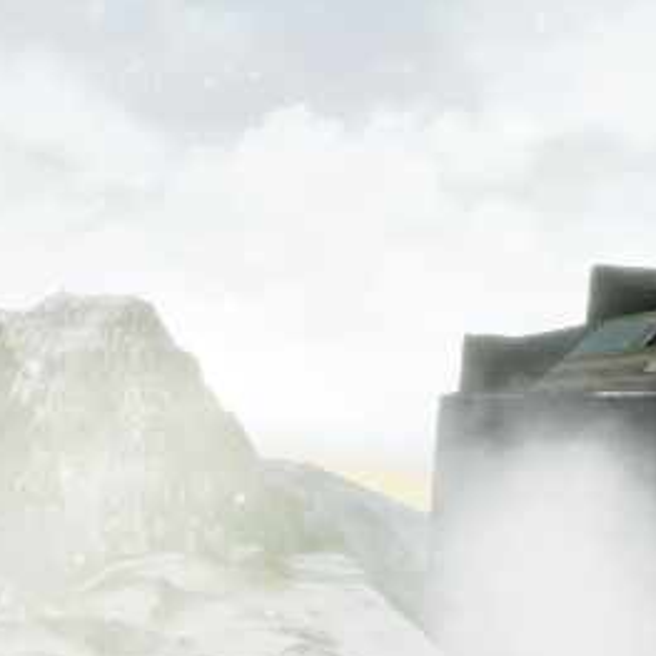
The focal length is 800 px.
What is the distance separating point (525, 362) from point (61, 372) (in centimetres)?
895

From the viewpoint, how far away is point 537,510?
874 centimetres

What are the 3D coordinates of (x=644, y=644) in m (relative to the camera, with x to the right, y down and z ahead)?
(2.47, 2.59, 6.67)

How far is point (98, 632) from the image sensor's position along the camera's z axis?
25.5 feet

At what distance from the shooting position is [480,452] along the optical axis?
10447 millimetres

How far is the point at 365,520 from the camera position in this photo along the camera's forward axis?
56.4ft

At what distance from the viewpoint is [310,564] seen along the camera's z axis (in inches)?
510

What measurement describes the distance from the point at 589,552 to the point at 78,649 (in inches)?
197

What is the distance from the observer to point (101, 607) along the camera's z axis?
892cm

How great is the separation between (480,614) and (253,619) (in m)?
2.75

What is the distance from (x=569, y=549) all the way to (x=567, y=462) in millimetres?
850

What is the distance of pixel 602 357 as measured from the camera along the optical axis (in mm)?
9231

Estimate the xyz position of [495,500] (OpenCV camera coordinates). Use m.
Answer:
(1.91, 2.12, 9.82)

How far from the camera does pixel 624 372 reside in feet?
27.4

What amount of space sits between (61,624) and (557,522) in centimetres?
519

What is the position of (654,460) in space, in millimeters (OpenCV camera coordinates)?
(2548, 1133, 6916)

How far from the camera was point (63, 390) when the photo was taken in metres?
15.0
